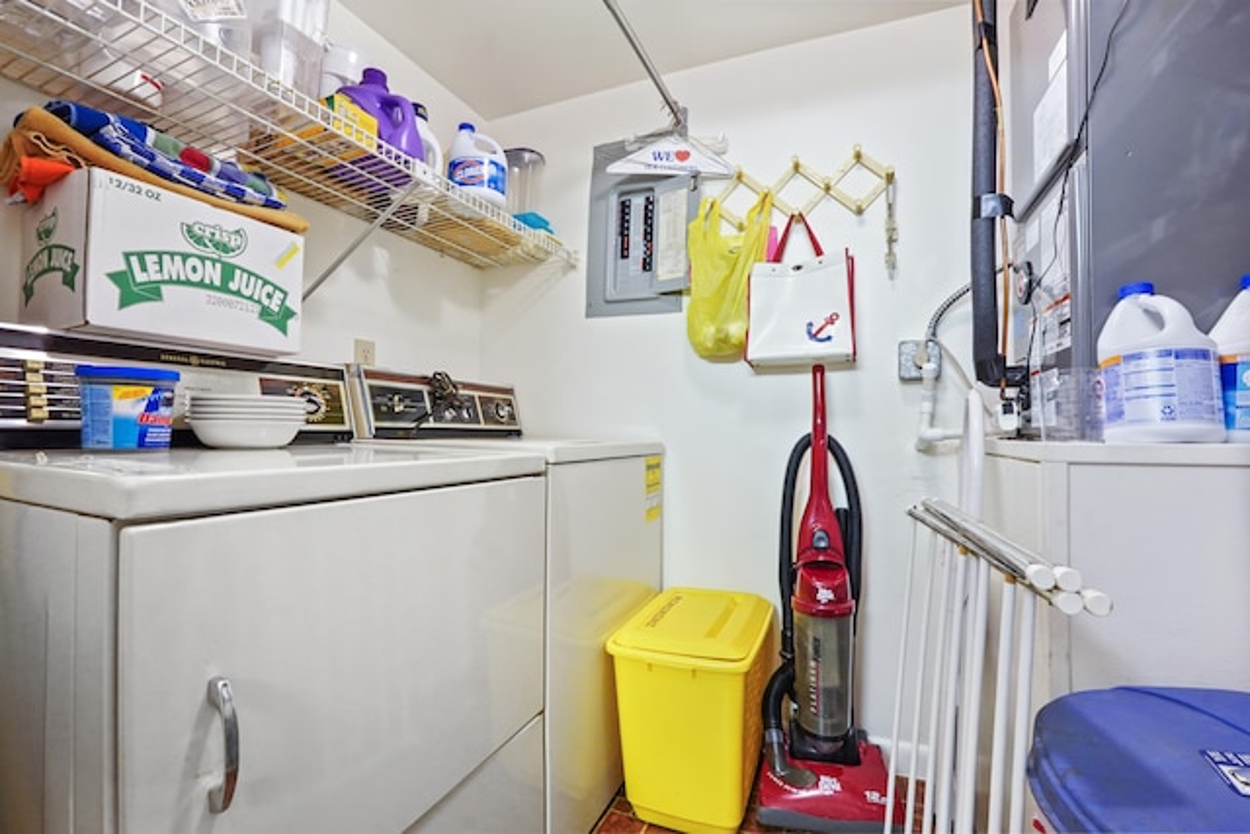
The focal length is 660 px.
Which of the canvas bag near (801, 307) and the electrical panel box near (637, 239) is at the greater distance from the camera? Tell me briefly. The electrical panel box, it's more distant.
How much depth separates the lemon juice cardboard box near (159, 268) from the yellow bin lid near (696, 627)? Tell me briefly. About 0.35 m.
What's the distance from my viewpoint to the surface at (887, 508)? Tell me briefly. The surface at (887, 508) sits about 1.60 m away.
The yellow plastic bag near (721, 278) and the yellow bin lid near (696, 627): distance? Tell me briefly. Best guess: 0.85 m.
Give the depth of the yellow plastic bag near (721, 278) relative to the camera. Tell me briefly. Roughly 1.68 m from the viewpoint.
Depth reading at the surface at (1116, 96)? Tell me briefly. 1.05 m.
